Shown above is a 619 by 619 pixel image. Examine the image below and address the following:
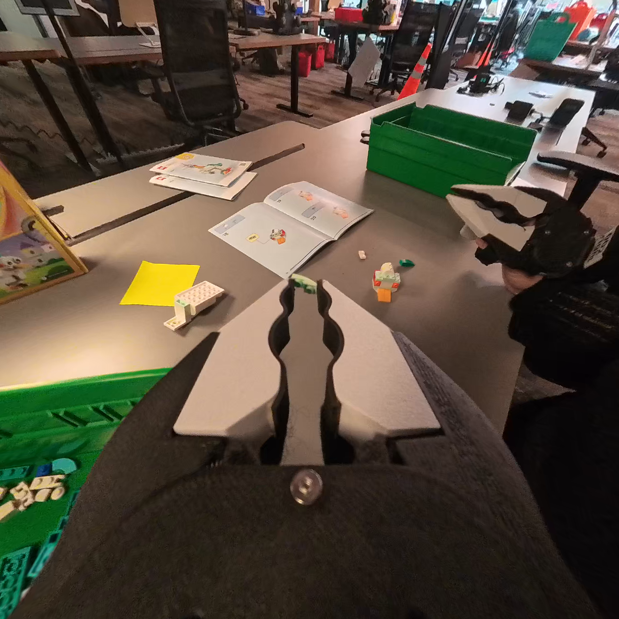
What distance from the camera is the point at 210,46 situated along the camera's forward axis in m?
1.654

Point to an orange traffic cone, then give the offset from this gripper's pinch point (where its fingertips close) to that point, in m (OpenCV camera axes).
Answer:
(413, 75), offset (1.189, -2.651, 2.808)

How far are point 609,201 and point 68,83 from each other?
6367 millimetres

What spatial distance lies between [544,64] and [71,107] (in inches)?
197.65

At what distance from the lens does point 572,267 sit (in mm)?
289

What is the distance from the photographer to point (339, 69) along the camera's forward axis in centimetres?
499.1

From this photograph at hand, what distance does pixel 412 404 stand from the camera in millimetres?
70

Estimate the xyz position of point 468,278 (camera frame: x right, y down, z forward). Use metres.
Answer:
(0.241, -0.047, 0.392)

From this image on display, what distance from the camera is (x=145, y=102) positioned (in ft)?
10.494

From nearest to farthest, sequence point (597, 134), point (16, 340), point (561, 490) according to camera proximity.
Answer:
point (561, 490)
point (16, 340)
point (597, 134)

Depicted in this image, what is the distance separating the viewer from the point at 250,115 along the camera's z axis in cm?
312.4

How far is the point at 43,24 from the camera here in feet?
12.960

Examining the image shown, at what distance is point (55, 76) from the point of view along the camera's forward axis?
371.0cm

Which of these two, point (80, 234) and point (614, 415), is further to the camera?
point (80, 234)

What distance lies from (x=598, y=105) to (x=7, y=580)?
471.9cm

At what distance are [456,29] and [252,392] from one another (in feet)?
7.448

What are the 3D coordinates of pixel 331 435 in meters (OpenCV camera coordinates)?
(0.021, 0.116, 0.240)

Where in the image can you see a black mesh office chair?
(197, 63)

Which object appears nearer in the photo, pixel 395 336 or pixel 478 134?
pixel 395 336
